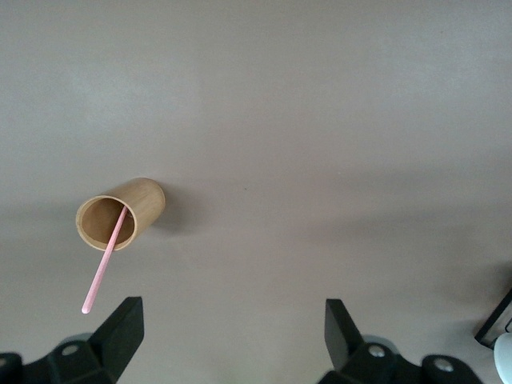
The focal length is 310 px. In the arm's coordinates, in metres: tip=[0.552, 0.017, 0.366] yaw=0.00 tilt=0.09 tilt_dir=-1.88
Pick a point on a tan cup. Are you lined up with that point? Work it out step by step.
Tan cup: at (141, 195)
Going straight down, the gripper lands at: (255, 185)
Gap right in the picture: about -0.167 m
Gap up in the picture: about -0.001 m
Picture right, in the arm's axes = (cos(yaw), sin(yaw)) = (cos(0.00), sin(0.00)) = (1.000, 0.000)
Picture up, in the arm's axes = (-sin(yaw), cos(yaw)) = (0.000, 1.000)
Move = gap right * picture right + gap up * picture up = -0.167 * (1.000, 0.000) + (-0.001) * (0.000, 1.000) = (-0.167, -0.001) m
Target = tip + move = (0.552, 0.017) + (-0.167, -0.001) = (0.385, 0.016) m
Distance to move = sqrt((-0.167)^2 + (-0.001)^2) = 0.167 m
Lined up (within 0.02 m)? 0.167 >= 0.02, so no
